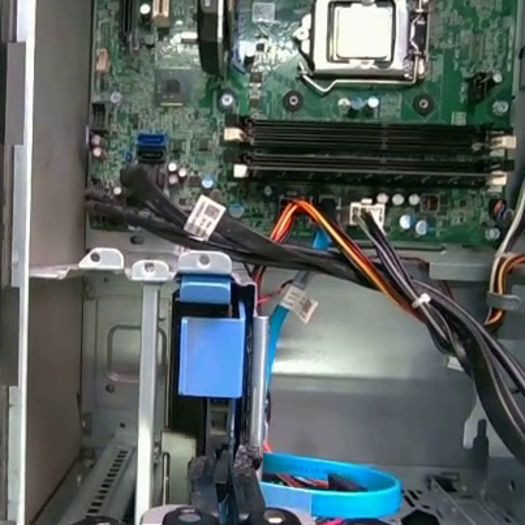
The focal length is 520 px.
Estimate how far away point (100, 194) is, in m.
0.28
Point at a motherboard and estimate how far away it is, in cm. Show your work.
Position in the image: (341, 85)
Edges: (92, 91), (511, 104)
Apparent span = √((511 - 92)² + (104 - 91)²) = 419 px
Real span ≈ 24.3 cm
Depth = focal length · real span / apparent span = 520 · 24.3 / 419 = 30.2 cm
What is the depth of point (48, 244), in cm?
23.8
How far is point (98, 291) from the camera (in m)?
0.33
